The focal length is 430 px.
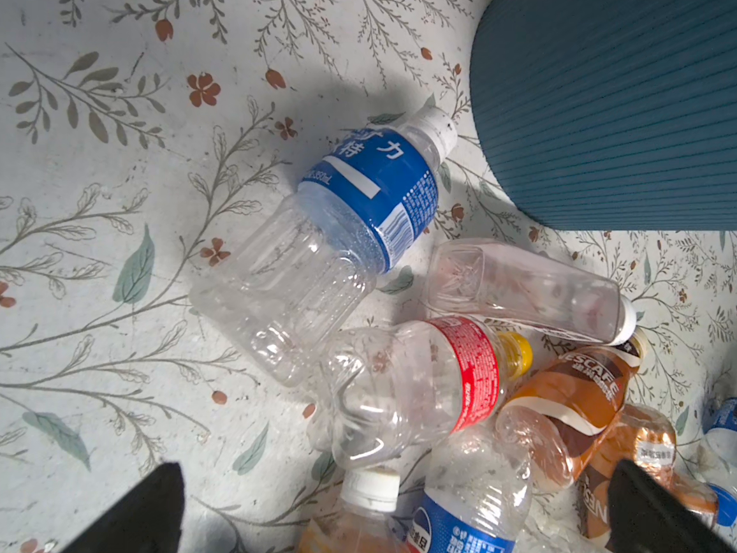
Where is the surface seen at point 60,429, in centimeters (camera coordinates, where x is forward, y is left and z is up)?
(20.3, 13.5, -6.2)

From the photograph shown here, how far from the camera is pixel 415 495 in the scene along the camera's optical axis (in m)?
0.292

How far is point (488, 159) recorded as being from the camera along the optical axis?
31.0 centimetres

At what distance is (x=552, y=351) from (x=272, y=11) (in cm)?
30.1

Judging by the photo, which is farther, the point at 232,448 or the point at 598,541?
the point at 598,541

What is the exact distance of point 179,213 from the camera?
0.725ft

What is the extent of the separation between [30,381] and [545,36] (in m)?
0.310

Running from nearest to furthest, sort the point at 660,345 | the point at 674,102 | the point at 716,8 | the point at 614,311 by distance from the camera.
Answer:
1. the point at 716,8
2. the point at 674,102
3. the point at 614,311
4. the point at 660,345

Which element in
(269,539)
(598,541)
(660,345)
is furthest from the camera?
(660,345)

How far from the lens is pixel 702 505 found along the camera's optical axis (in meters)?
0.337

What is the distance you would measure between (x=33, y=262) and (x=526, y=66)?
0.915 feet

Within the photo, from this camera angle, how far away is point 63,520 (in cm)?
20.4

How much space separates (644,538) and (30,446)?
229mm

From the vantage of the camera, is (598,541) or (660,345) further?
(660,345)

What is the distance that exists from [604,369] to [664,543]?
25.5 centimetres

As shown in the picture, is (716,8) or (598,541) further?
(598,541)

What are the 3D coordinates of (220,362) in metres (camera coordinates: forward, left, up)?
(0.232, 0.076, -0.041)

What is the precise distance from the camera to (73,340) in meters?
0.204

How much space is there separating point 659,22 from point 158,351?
0.908 ft

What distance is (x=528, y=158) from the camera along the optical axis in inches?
11.06

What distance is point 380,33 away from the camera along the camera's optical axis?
0.885 ft

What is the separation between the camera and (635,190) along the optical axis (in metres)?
0.239

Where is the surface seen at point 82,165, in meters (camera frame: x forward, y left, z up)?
(0.202, 0.130, 0.048)
